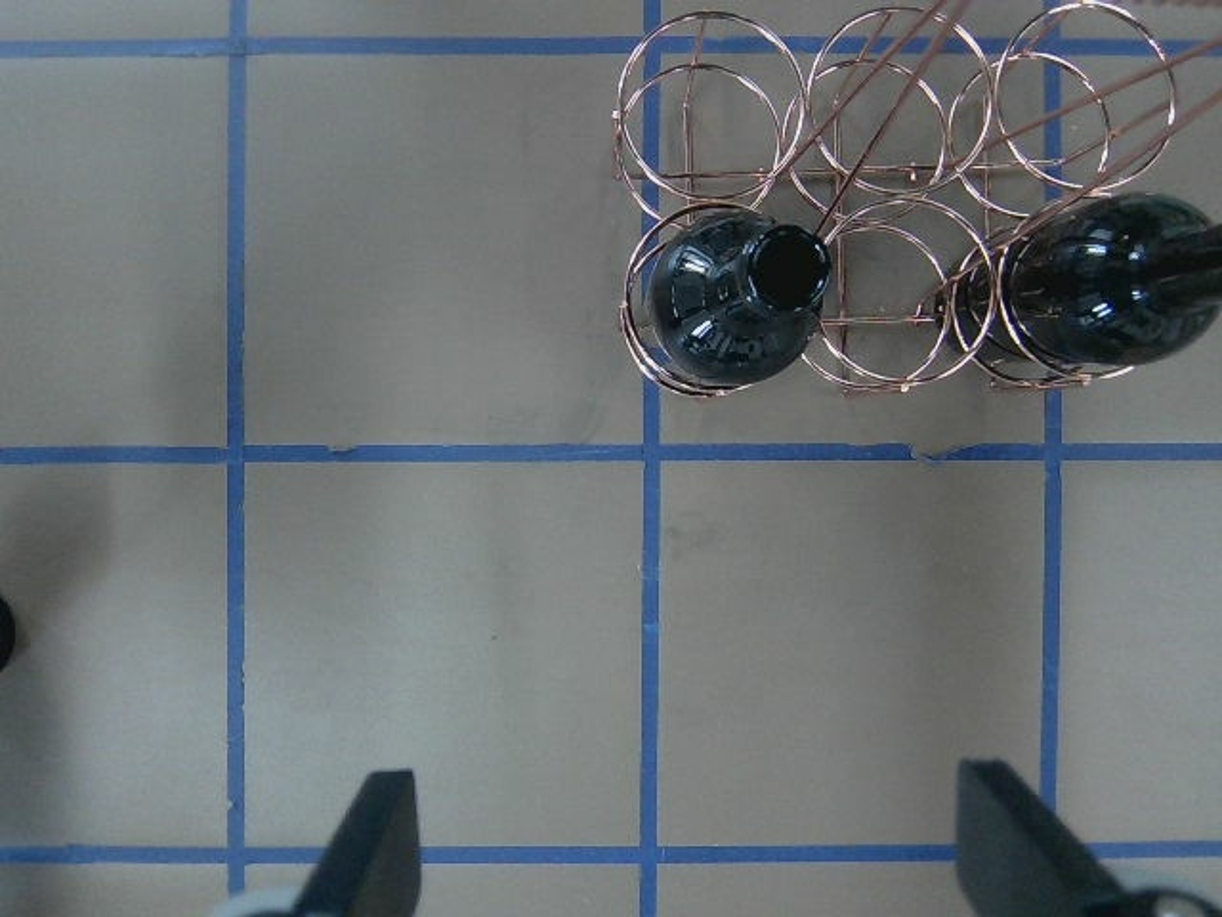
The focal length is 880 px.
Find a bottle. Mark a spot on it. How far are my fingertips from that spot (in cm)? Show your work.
Where the fingertips would meet: pixel (682, 784), depth ≈ 16.0 cm
Bottle: pixel (739, 277), depth ≈ 27.2 cm
Forward = object depth - fingertip depth = 27.2 - 16.0 = 11.2 cm
Right of the fingertips ≈ 2.5 cm
Down from the fingertips ≈ -11.4 cm
Distance = sqrt(forward^2 + right^2 + down^2) = sqrt(11.2^2 + 2.5^2 + (-11.4)^2) = 16.2 cm
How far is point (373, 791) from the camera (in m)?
0.14
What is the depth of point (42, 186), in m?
0.51
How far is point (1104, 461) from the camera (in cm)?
51.8
